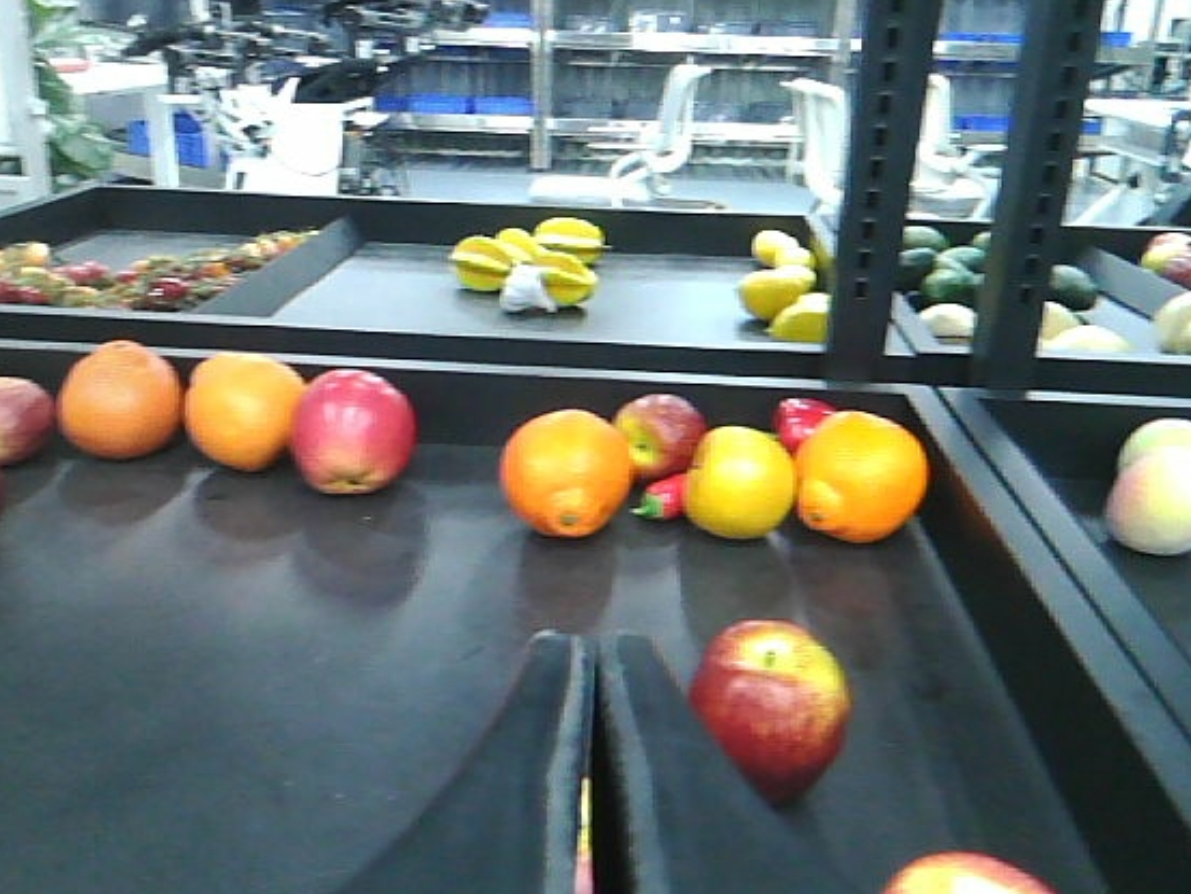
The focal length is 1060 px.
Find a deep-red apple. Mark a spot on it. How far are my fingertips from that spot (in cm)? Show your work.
Where the fingertips would meet: at (591, 717), depth ~ 12.0 cm
Deep-red apple: at (769, 690), depth ~ 48.5 cm
Forward = object depth - fingertip depth = 48.5 - 12.0 = 36.5 cm
Right of the fingertips ~ 8.1 cm
Down from the fingertips ~ 7.9 cm
Straight-line distance = sqrt(forward**2 + right**2 + down**2) = sqrt(36.5**2 + 8.1**2 + 7.9**2) = 38.2 cm
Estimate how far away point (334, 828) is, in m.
0.49
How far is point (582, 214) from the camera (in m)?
1.65
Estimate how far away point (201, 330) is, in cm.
102.4
